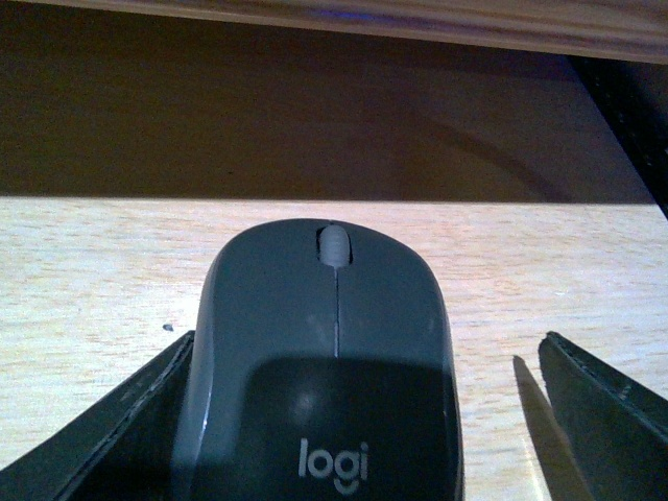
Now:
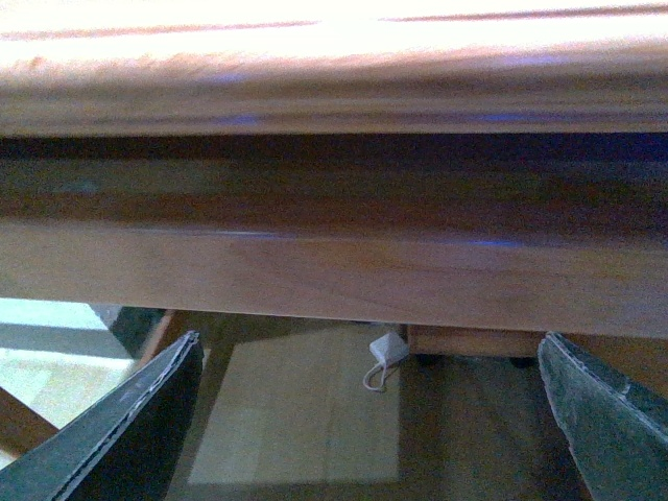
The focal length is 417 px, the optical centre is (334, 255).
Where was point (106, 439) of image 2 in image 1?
on the gripper
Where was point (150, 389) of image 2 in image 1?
on the gripper
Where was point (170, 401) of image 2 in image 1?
on the gripper
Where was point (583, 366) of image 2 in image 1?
on the gripper
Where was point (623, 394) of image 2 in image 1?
on the gripper
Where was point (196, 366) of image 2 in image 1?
on the gripper
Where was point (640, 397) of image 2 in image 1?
on the gripper
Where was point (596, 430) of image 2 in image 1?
on the gripper
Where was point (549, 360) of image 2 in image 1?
on the gripper
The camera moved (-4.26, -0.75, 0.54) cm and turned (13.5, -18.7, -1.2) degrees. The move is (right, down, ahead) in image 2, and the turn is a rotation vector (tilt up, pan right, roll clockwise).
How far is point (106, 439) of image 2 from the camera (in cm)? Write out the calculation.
Match in image 1: it moves with the camera, so can't triangulate
Estimated depth ≈ 6.6 cm
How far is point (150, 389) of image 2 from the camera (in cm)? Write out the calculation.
Match in image 1: it moves with the camera, so can't triangulate
Estimated depth ≈ 7.8 cm
